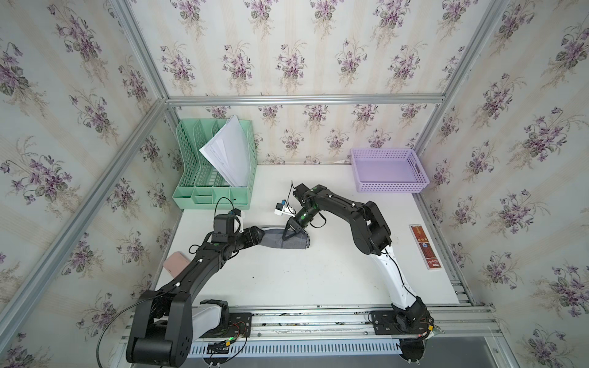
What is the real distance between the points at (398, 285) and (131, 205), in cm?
91.2
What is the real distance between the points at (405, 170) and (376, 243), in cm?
75.0
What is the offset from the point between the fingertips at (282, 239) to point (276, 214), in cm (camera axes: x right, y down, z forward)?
-2.7, -10.0, -0.6
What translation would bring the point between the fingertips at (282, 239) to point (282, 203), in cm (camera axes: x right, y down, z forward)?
0.0, -14.4, 0.1
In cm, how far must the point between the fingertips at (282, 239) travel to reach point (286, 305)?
23.7
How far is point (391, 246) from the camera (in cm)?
64.2
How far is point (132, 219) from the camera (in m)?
0.793
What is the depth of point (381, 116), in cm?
106.9
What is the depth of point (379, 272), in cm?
66.1
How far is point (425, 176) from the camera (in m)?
1.082
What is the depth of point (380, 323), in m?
0.748
